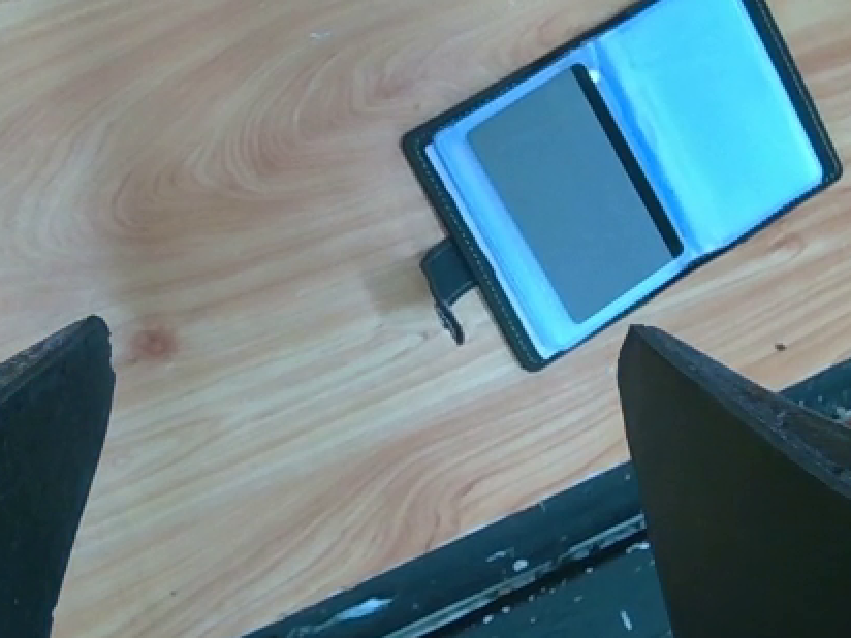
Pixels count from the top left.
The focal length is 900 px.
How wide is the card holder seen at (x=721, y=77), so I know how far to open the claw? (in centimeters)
10.1 centimeters
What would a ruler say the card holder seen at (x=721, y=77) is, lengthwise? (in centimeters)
17.1 centimeters
